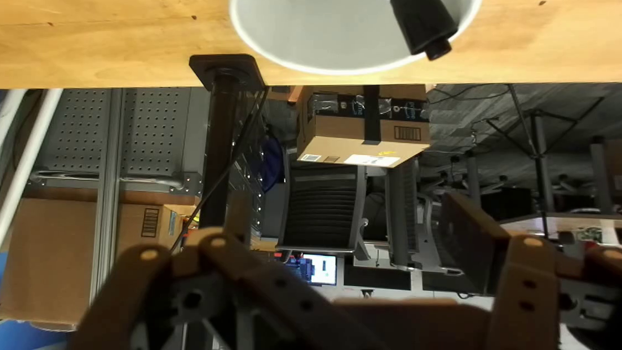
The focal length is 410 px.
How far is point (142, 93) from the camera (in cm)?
119.1
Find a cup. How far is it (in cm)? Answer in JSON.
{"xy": [325, 12], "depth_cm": 18.7}
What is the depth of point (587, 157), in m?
3.365
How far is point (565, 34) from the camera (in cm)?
37.7
